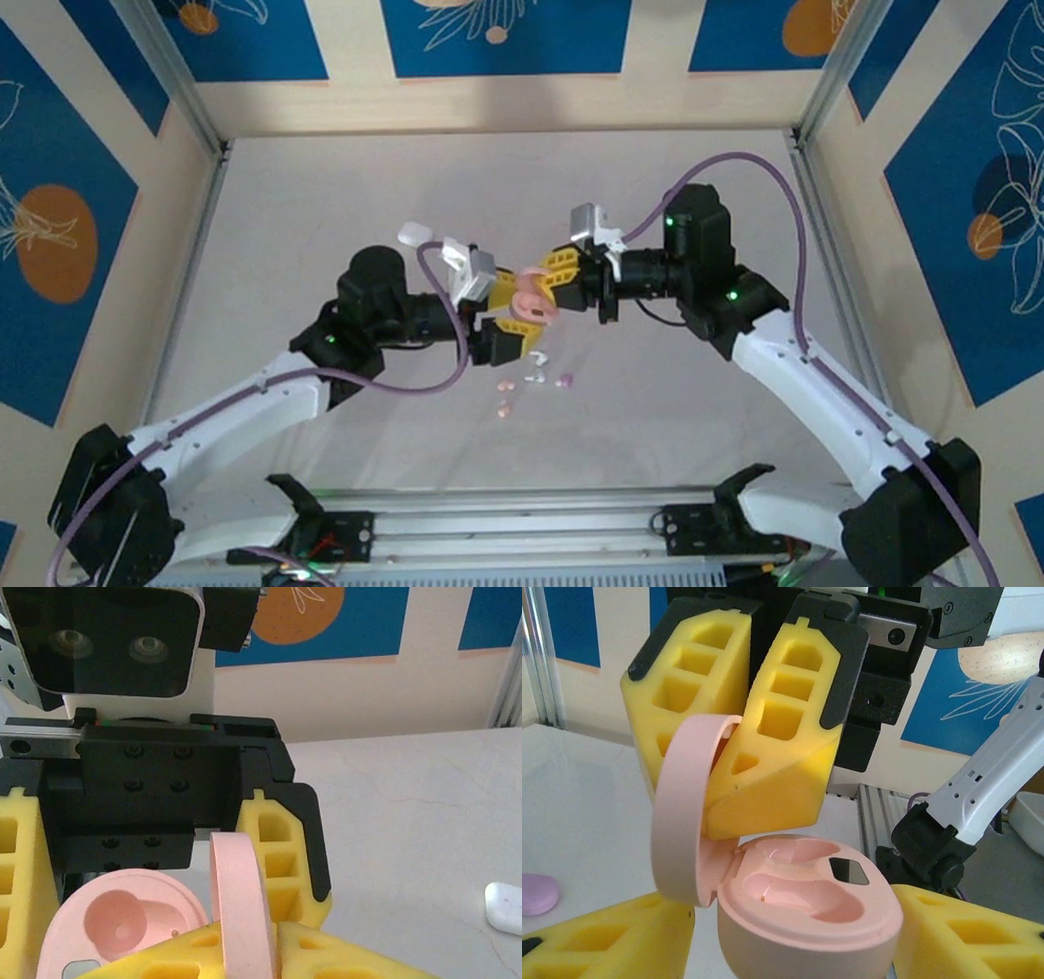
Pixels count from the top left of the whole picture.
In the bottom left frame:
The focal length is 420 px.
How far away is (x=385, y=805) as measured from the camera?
0.602m

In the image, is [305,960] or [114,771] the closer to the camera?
[305,960]

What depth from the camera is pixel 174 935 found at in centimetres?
10.2

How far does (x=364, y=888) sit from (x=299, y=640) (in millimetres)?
421

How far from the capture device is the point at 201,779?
0.148 meters

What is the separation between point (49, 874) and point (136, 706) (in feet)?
0.205

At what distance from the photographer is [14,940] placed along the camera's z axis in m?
0.095

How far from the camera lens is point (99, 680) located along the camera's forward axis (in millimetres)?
110

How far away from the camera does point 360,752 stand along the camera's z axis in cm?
71.6

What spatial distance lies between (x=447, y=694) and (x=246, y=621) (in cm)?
77.4

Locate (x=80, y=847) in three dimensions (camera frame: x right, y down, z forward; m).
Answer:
(-0.064, 0.023, 0.146)

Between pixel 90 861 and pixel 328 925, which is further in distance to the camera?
pixel 328 925

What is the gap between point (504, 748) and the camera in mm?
718

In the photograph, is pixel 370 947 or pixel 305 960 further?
pixel 370 947

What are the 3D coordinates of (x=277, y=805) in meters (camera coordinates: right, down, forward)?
(0.005, 0.007, 0.133)

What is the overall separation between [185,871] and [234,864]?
0.448 metres

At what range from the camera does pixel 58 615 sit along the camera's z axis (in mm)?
90
